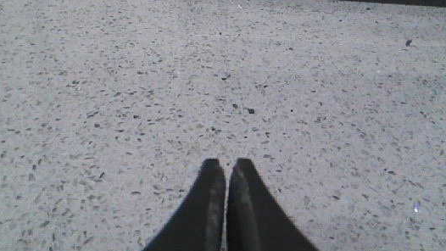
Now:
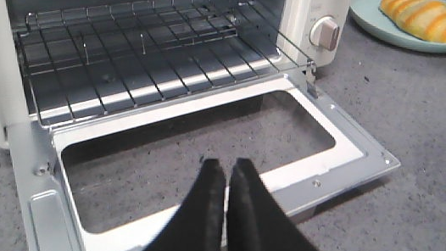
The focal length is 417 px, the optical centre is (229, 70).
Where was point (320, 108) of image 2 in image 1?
out of view
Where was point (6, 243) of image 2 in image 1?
[176, 42]
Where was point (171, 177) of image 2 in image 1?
[370, 44]
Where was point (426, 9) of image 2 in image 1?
out of view
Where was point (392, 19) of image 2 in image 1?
out of view
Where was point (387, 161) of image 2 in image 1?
out of view
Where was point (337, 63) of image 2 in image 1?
out of view
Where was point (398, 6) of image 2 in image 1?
out of view
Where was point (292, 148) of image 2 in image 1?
out of view
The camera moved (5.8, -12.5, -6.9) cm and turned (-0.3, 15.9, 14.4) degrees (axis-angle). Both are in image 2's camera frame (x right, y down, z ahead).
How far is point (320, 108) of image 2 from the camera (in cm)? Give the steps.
Match in image 1: out of view, so can't triangulate
Estimated depth ≈ 40.7 cm
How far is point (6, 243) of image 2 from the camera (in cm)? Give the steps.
Match in image 1: (176, 42)
Lens distortion: small
Corrected for the turn = (176, 42) rotated by (0.3, -15.9, -14.4) degrees = (46, 68)
Parallax in y = 68 − 243 = -175 px
Pixels from centre = 68 − 70 = -2 px
Depth = (focal length × move down − pixels from centre × move ahead) ÷ parallax = (417 × (-12.5) − (-2) × (-6.9)) ÷ (-175) = (-5212.5 − 13.8) ÷ (-175) = -5226.3 ÷ (-175) = 29.9 cm
